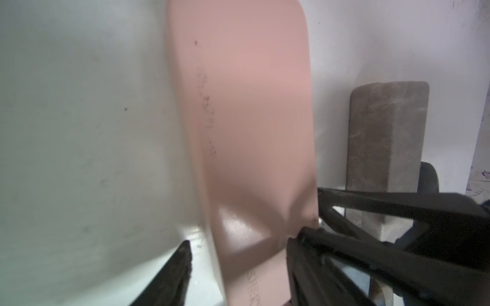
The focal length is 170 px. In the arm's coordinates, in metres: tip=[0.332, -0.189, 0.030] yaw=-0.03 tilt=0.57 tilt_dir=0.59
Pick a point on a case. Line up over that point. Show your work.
Case: pixel (252, 106)
Where the gripper would land: (243, 248)
Offset right in the picture ≈ 0.001 m
Offset up in the picture ≈ 0.071 m
Picture right, in the arm's axes = (cos(yaw), sin(yaw)) = (cos(-0.03), sin(-0.03)) = (1.000, -0.030)
Picture up, in the arm's axes = (-sin(yaw), cos(yaw)) = (0.030, 1.000)
Move = offset right * picture right + offset up * picture up = 0.001 * (1.000, -0.030) + 0.071 * (0.030, 1.000) = (0.003, 0.071) m
Target = tip + move = (0.332, -0.189) + (0.003, 0.071) = (0.335, -0.118) m
Length of the move = sqrt(0.003^2 + 0.071^2) = 0.071 m
Lined up before the move (within 0.02 m)? 0.071 >= 0.02, so no
